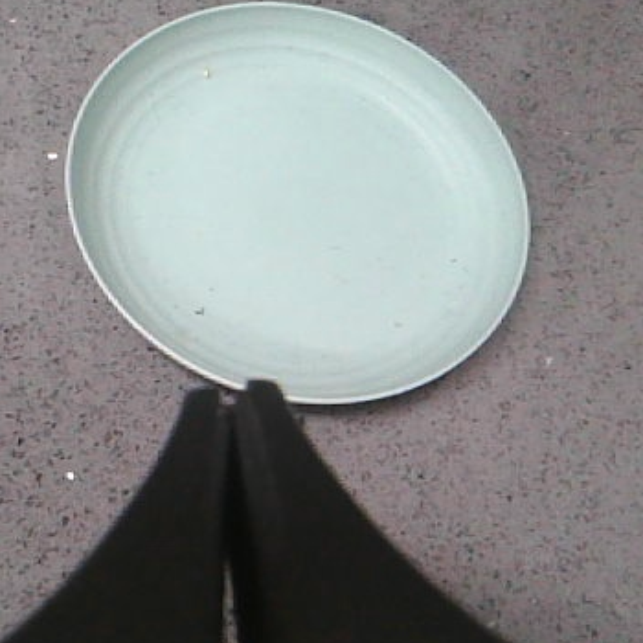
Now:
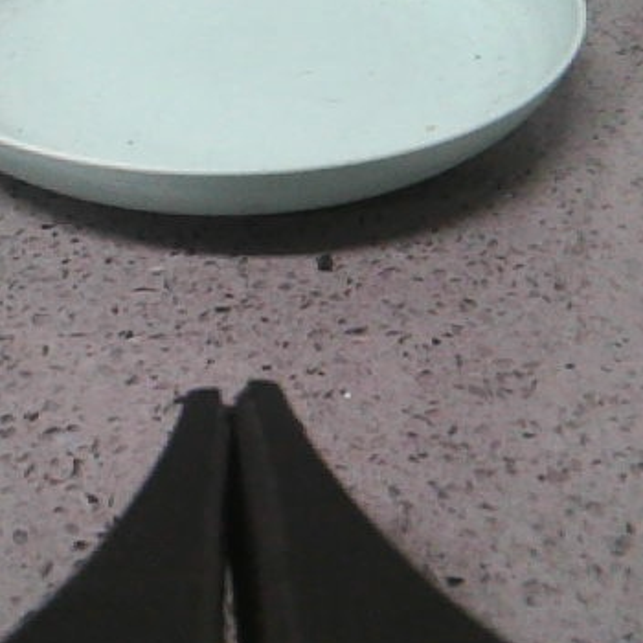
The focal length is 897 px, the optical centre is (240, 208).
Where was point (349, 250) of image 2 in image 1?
[316, 415]
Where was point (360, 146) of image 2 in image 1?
[349, 330]
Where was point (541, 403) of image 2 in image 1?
hidden
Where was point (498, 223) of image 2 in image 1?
[408, 417]
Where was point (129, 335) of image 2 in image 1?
hidden
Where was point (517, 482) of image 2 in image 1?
hidden
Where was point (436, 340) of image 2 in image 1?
hidden
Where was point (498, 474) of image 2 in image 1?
hidden
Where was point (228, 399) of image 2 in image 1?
on the gripper
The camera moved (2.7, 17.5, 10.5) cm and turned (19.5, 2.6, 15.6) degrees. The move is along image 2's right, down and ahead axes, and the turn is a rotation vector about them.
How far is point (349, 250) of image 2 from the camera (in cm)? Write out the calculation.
In image 1: (316, 415)
Lens distortion: small
With the camera's turn undone = (316, 415) rotated by (-19.5, -2.6, -15.6) degrees = (389, 744)
Parallax in y = 744 − 250 = 494 px
Pixels from centre = 744 − 208 = 536 px
Depth = (focal length × move down − pixels from centre × move ahead) / parallax = (897 × 17.5 − 536 × 10.5) / 494 = (15697.5 − 5628) / 494 = 10069.5 / 494 = 20.4 cm
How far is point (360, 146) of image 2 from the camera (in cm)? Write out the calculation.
In image 1: (349, 330)
Lens distortion: small
With the camera's turn undone = (349, 330) rotated by (-19.5, -2.6, -15.6) degrees = (393, 630)
Parallax in y = 630 − 146 = 484 px
Pixels from centre = 630 − 208 = 422 px
Depth = (focal length × move down − pixels from centre × move ahead) / parallax = (897 × 17.5 − 422 × 10.5) / 484 = (15697.5 − 4431) / 484 = 11266.5 / 484 = 23.3 cm
